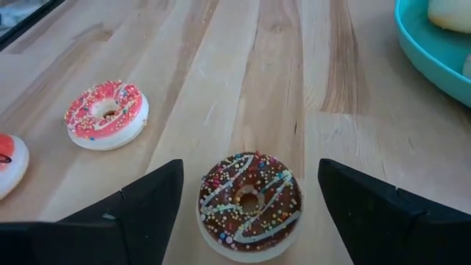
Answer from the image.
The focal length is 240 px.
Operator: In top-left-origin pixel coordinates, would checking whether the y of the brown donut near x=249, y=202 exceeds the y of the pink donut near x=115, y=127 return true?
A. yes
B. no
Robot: A.
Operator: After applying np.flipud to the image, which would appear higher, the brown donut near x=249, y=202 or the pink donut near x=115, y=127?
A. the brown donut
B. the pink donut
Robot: A.
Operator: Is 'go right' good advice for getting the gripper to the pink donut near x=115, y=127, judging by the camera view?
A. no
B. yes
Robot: A.
